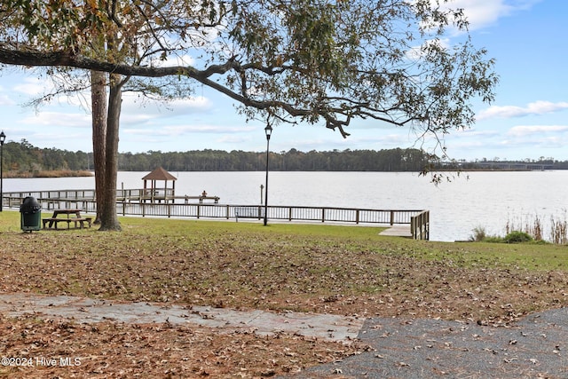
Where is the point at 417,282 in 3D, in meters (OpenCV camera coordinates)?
(2.57, 1.80, 11.10)

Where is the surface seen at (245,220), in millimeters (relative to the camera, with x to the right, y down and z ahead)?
(-2392, 1924, 35688)

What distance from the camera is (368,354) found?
622 centimetres

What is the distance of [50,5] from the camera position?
781 centimetres

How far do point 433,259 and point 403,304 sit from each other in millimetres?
6181

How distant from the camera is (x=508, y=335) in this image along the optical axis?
7152 millimetres

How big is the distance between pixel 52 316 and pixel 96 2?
4.53m

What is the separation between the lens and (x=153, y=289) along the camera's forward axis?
10102 mm

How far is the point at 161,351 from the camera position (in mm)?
6305

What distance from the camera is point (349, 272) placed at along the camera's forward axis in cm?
1201

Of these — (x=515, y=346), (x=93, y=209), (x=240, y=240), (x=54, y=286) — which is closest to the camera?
(x=515, y=346)

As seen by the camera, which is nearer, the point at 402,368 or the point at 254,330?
the point at 402,368

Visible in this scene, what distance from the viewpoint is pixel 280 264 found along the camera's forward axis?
42.5 ft

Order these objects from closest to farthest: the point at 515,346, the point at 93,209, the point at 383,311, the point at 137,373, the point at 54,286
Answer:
the point at 137,373
the point at 515,346
the point at 383,311
the point at 54,286
the point at 93,209

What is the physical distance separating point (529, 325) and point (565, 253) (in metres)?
12.5

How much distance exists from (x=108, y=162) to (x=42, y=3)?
566 inches

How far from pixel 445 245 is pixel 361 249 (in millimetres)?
5217

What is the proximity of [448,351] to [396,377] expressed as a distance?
3.94ft

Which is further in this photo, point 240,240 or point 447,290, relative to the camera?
point 240,240

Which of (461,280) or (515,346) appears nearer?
(515,346)

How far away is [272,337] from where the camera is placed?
691 centimetres

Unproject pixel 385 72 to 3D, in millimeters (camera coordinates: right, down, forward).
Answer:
(2155, -2485, 12219)

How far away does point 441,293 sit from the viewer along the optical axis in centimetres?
1006
